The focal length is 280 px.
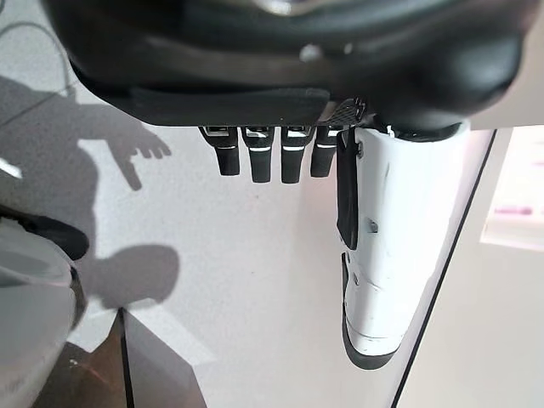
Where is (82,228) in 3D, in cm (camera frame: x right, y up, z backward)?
(-38.5, -5.4, -54.5)

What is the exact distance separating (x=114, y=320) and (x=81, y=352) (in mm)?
76

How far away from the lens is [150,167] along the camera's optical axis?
61.2cm

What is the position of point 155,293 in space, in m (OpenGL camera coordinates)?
(-0.292, -0.219, -0.654)

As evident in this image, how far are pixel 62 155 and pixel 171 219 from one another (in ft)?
0.797

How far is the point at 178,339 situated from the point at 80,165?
472 millimetres

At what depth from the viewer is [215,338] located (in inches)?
30.71

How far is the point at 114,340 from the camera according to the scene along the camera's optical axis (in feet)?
1.974

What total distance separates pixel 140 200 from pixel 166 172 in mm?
83

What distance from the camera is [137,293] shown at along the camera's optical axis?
2.055ft

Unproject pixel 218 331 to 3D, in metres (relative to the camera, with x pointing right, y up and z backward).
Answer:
(-0.172, -0.368, -0.782)

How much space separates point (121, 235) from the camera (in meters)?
0.592

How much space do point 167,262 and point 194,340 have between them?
239mm

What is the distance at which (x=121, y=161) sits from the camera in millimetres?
575

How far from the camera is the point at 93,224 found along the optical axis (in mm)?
556

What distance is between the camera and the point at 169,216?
0.654 m

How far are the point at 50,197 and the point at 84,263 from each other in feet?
0.469

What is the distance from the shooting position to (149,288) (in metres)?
0.643
